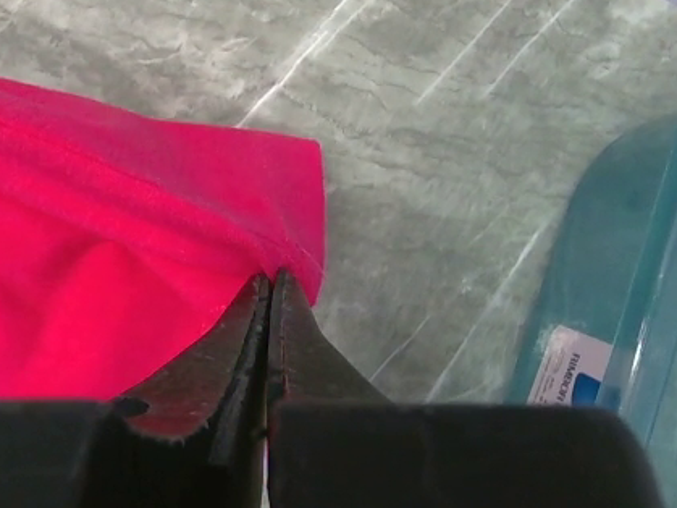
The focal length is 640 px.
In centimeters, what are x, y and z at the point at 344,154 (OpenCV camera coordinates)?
(0.2, -3.5, 22.2)

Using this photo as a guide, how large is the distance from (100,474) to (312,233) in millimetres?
175

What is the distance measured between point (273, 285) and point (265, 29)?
11.1 cm

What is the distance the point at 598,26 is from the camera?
0.813 ft

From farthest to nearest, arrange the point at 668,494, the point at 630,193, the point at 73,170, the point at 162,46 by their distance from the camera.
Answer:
the point at 668,494
the point at 630,193
the point at 162,46
the point at 73,170

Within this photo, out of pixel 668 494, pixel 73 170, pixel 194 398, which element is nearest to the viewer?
pixel 194 398

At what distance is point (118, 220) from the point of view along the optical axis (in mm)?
183

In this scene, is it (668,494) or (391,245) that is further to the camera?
(668,494)

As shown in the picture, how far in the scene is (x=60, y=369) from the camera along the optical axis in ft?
0.629

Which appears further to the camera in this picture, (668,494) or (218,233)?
(668,494)

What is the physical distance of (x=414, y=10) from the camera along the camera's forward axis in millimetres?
225

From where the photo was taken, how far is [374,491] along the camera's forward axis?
0.032 m

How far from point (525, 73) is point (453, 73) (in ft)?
0.099

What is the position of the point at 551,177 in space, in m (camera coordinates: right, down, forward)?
(0.081, -0.030, 0.247)

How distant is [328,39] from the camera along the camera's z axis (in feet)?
0.710

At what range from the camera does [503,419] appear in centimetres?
3.5

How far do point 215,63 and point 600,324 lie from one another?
0.146m

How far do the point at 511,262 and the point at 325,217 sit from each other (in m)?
0.075

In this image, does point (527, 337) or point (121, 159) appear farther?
point (527, 337)

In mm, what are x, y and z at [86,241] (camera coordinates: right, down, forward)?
(-76, -4, 188)

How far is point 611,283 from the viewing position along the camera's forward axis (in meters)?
0.200

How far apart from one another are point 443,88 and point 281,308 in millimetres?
141

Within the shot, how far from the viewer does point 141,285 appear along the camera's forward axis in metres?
0.193
